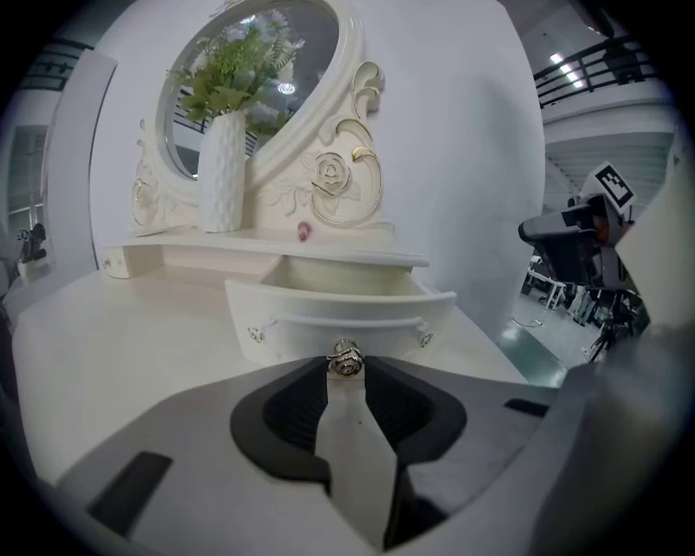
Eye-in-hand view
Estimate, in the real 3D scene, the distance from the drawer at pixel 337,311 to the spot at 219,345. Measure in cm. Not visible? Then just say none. ~14.5 centimetres
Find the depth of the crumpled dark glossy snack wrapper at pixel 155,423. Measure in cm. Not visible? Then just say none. none
